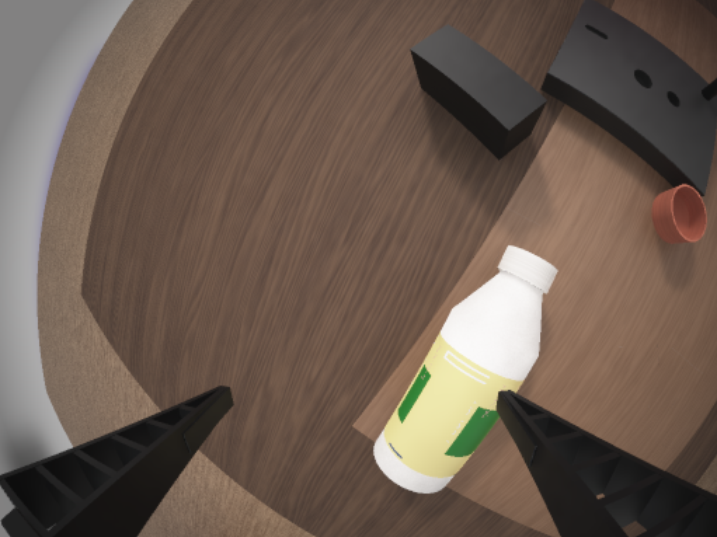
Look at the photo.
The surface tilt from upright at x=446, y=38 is 90 deg.
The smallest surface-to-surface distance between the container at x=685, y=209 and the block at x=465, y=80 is 10.0 centimeters.
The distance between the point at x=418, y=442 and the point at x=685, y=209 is 23.4 centimeters.
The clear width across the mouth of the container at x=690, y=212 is 3.4 centimeters.
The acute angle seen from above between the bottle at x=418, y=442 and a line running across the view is 64 deg.
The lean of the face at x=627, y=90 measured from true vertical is 90 deg.
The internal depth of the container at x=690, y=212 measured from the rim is 1.8 centimeters.
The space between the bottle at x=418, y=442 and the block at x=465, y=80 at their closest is 5.7 centimeters.
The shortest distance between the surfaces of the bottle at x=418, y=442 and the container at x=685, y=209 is 9.4 centimeters.
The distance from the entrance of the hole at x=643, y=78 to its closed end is 0.8 centimeters.
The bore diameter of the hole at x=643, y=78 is 1.6 centimeters.
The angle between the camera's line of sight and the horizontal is 71 deg.
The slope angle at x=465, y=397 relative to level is 5 deg.
